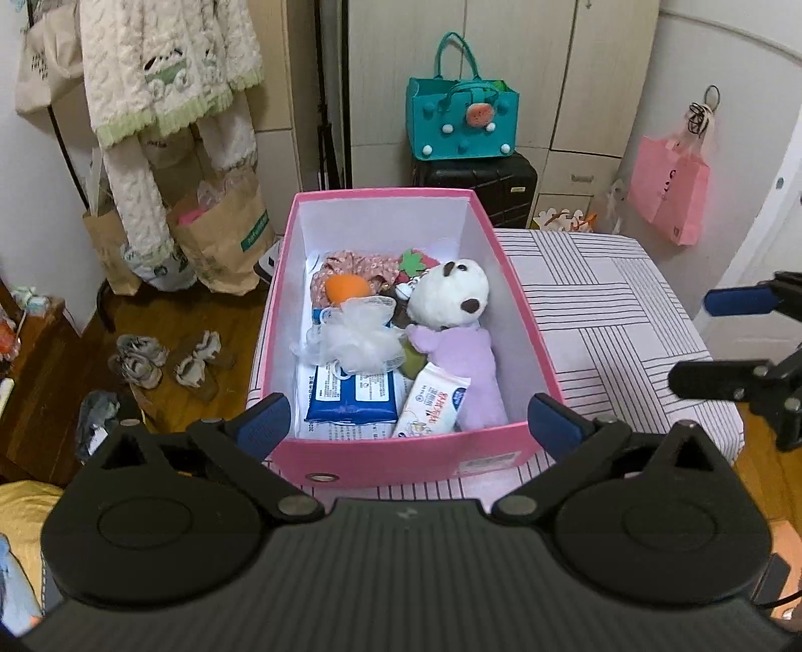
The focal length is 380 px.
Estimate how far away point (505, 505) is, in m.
0.058
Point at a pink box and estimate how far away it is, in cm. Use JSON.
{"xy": [401, 452], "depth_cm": 22.6}
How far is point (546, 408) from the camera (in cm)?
12.4
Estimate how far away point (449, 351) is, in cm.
32.4
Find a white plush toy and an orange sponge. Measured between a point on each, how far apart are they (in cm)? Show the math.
White plush toy: at (454, 296), depth ≈ 35.2 cm
Orange sponge: at (346, 289), depth ≈ 37.1 cm
Difference across the image ≈ 10.5 cm
Depth difference = 37.1 − 35.2 = 1.9 cm
Total distance = √(difference across the image² + depth difference²) = √(10.5² + 1.9²) = 10.7 cm
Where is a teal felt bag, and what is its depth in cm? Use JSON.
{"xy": [464, 121], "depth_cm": 89.0}
